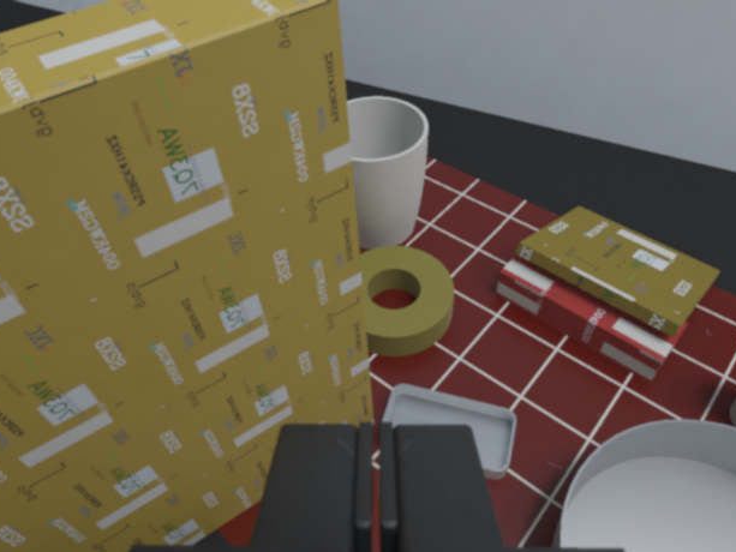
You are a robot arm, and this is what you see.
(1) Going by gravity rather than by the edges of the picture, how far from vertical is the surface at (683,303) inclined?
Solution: 71°
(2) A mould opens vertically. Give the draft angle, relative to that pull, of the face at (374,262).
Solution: 90°
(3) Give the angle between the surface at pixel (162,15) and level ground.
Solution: 0°
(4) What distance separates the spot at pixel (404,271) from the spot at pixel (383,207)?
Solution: 4.2 cm
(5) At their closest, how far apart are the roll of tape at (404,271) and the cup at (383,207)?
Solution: 1.3 cm
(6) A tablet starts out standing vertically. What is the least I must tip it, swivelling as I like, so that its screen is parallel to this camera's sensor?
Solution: 48°
